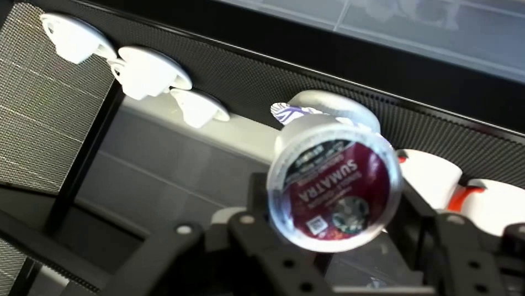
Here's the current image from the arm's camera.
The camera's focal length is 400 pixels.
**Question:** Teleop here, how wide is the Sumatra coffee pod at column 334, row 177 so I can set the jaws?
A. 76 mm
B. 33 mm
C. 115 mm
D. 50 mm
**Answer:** D.

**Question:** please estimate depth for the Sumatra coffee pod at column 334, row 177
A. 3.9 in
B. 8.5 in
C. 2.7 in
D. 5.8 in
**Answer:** D.

